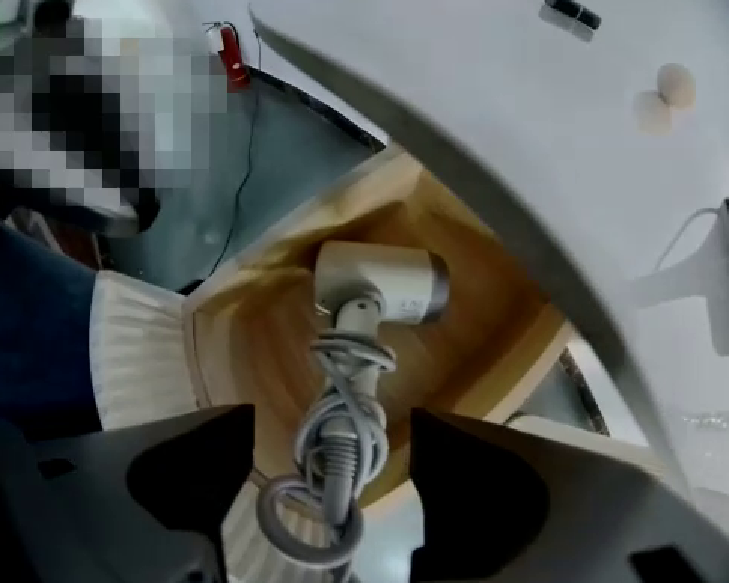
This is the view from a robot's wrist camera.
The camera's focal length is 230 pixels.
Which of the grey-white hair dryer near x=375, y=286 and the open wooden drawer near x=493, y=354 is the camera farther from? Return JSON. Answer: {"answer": "open wooden drawer"}
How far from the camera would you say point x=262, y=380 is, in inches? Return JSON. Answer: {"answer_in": 8.7}
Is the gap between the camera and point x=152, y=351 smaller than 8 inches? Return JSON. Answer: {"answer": true}
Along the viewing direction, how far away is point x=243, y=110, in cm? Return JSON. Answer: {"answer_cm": 103.4}
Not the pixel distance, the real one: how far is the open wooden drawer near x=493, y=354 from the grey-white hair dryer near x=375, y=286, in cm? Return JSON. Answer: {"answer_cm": 14.7}
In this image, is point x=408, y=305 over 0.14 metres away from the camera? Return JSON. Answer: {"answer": true}
